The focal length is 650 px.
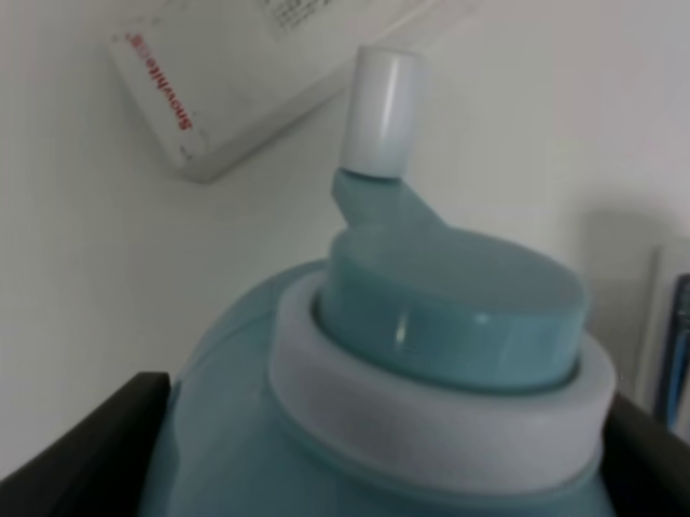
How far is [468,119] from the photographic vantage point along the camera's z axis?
285mm

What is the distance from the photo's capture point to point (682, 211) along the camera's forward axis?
26.8 centimetres

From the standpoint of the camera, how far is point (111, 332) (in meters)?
0.319

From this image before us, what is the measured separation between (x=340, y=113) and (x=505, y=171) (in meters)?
0.078

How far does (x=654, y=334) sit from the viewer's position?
0.270 m

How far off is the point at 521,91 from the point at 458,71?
0.028m

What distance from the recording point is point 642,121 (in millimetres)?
271

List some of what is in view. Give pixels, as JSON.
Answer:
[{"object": "teal sharpener", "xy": [432, 365]}]

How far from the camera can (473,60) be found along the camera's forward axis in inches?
11.18

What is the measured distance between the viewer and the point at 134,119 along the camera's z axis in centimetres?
31.2

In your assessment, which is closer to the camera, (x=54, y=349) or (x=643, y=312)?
(x=643, y=312)

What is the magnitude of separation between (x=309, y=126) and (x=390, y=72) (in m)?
0.045

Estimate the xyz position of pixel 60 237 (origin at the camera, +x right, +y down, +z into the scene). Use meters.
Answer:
(-0.139, -0.012, 0.323)

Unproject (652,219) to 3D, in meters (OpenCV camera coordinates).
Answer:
(0.128, -0.018, 0.270)

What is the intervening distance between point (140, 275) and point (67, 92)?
97 millimetres

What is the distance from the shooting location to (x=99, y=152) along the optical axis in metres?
0.318
